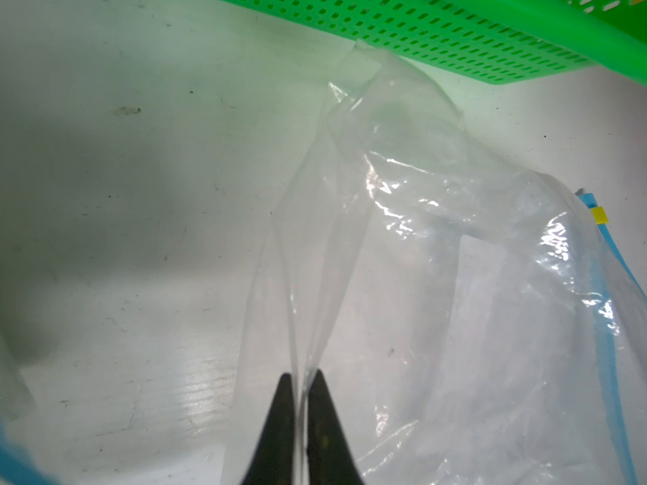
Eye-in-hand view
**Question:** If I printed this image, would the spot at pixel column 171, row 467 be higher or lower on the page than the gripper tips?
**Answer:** lower

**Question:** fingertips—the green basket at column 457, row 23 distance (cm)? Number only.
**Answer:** 17.1

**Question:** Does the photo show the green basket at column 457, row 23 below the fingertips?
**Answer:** no

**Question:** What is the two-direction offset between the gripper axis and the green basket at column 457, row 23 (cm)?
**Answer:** 8.0 to the right, 10.3 up

